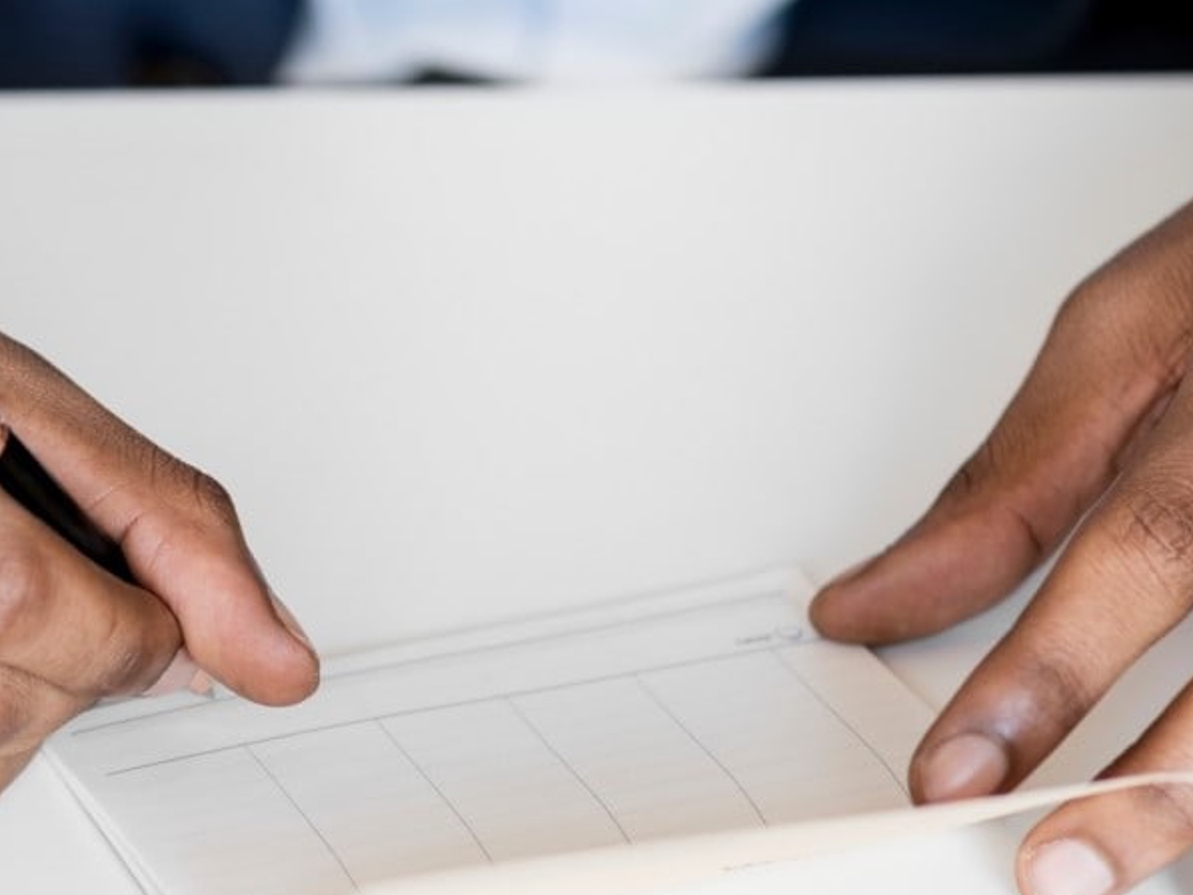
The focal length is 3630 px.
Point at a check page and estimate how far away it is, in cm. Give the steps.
Position in the image: (496, 760)
Edge pixels: (100, 826), (906, 692)
Size in the image = √((906 - 100)² + (826 - 692)²) = 817 px
Physical size ≈ 15.7 cm
Depth = focal length × physical size / size in the image = 3630 × 15.7 / 817 = 69.8 cm
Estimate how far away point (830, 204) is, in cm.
86.5
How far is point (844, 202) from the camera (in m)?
0.866
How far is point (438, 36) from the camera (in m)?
1.036
